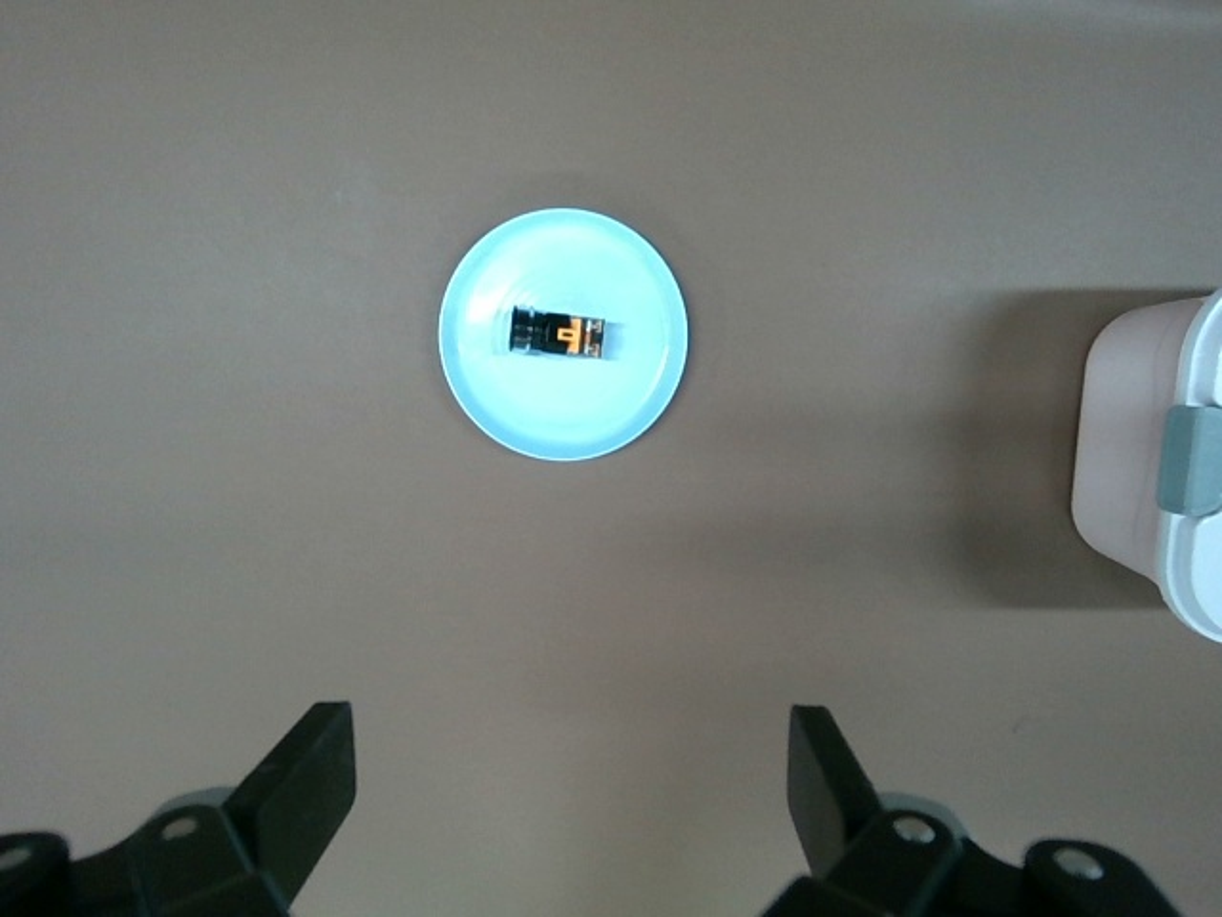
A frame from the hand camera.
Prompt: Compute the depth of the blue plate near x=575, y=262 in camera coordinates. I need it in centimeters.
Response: 55.6 centimeters

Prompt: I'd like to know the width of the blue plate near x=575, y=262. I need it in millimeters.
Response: 184 millimeters

